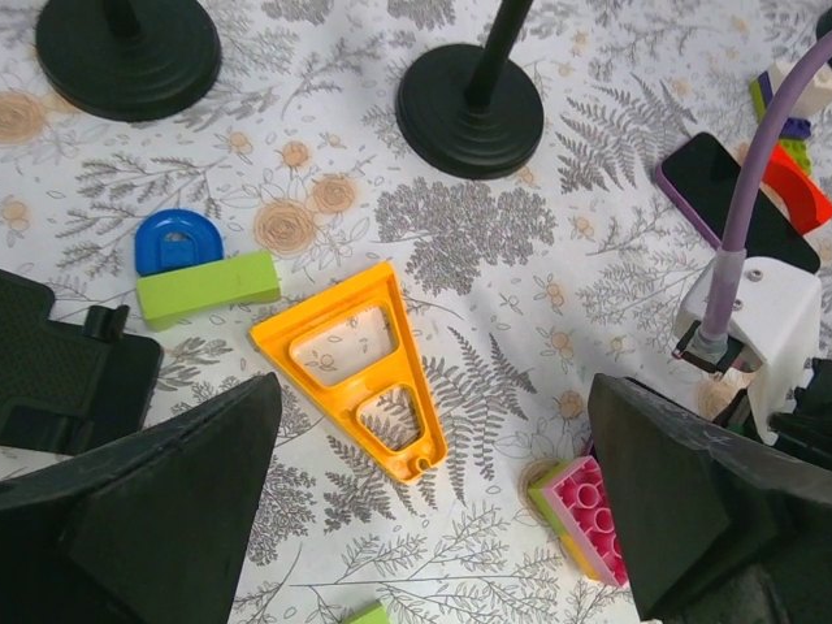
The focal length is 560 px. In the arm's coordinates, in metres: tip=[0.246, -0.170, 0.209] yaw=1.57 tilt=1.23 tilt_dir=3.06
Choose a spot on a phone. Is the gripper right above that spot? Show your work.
Phone: at (696, 174)
Going straight down, the gripper lands at: (363, 459)
Error right in the picture: about 0.252 m
Error up in the picture: about 0.223 m
Picture right, in the arm's axes = (cos(yaw), sin(yaw)) = (cos(1.57), sin(1.57)) = (0.001, 1.000)
Picture up, in the arm's axes = (-sin(yaw), cos(yaw)) = (-1.000, 0.001)
Move = error right * picture right + error up * picture up = 0.252 * (0.001, 1.000) + 0.223 * (-1.000, 0.001) = (-0.223, 0.252) m
New position = tip + move = (0.246, -0.170) + (-0.223, 0.252) = (0.023, 0.082) m
Distance to move = sqrt((-0.223)^2 + 0.252^2) = 0.337 m
Lined up (within 0.02 m)? 0.337 >= 0.02, so no
